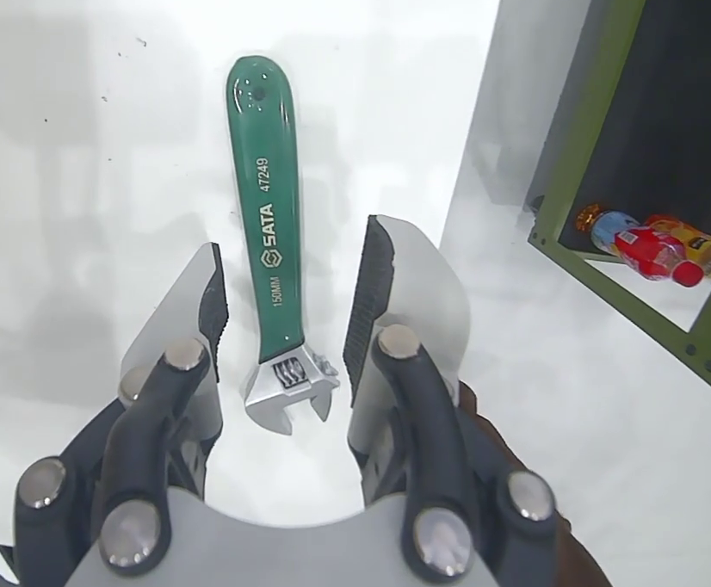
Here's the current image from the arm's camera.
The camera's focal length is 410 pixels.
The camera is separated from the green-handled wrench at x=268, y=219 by 5.5 inches.
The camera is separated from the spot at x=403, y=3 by 4.6 inches.
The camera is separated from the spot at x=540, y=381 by 41.5 inches.
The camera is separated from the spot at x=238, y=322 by 6.6 inches.
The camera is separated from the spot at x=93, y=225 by 5.5 inches.
